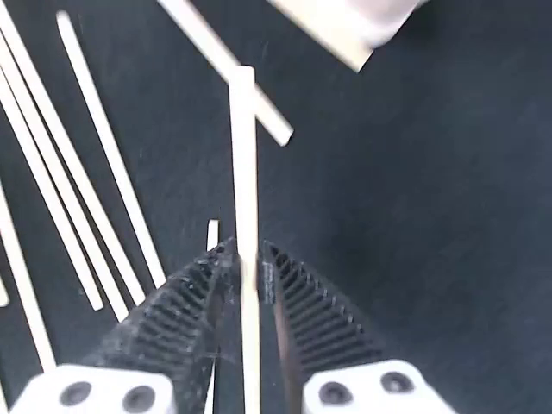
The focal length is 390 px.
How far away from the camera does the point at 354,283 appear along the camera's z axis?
0.730 ft

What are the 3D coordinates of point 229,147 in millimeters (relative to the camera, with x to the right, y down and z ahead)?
(-28, -31, 202)

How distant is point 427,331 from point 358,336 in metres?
0.16

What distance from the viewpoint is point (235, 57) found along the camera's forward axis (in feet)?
0.65

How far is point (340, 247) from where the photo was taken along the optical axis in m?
0.22

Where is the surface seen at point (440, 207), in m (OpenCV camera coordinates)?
(0.090, 0.000, 0.225)

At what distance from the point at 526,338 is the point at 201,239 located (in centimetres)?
21.0

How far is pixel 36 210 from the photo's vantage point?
191mm

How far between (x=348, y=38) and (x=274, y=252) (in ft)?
0.43

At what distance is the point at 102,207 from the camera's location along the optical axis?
0.20m

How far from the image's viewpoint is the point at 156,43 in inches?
7.52

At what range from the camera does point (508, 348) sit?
24.3 centimetres

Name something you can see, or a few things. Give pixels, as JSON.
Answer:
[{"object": "single wooden chopstick", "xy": [246, 172]}]

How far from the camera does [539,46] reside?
0.720 feet

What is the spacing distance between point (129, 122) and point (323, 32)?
10.8 cm
